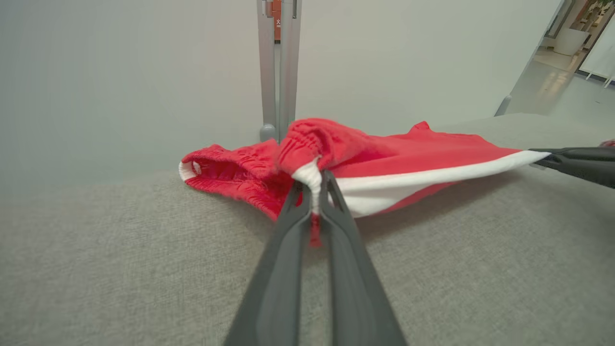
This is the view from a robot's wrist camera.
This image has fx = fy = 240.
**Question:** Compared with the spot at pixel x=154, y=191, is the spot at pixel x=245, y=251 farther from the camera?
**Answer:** no

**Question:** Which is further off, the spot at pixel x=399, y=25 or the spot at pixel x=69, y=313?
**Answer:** the spot at pixel x=399, y=25

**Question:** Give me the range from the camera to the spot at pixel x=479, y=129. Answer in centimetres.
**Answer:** 37.3 centimeters

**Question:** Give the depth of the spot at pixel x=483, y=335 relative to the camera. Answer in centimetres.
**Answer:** 12.7 centimeters

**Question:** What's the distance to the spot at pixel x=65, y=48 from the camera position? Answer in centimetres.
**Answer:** 34.9 centimeters

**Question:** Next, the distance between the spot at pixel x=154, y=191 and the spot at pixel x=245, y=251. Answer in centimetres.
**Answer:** 10.9 centimeters

